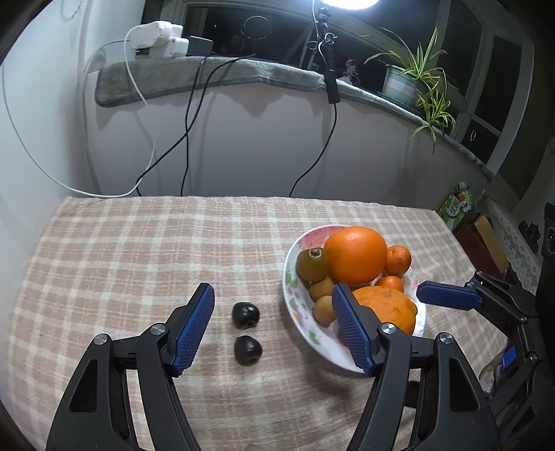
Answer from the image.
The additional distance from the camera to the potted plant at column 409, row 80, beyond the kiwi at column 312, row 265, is 183 mm.
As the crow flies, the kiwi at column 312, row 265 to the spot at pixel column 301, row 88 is 328 mm.
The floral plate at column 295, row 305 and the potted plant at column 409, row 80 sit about 612 mm from each other.
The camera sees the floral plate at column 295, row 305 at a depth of 177 mm.
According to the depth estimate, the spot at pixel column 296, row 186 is 511 mm from the camera.
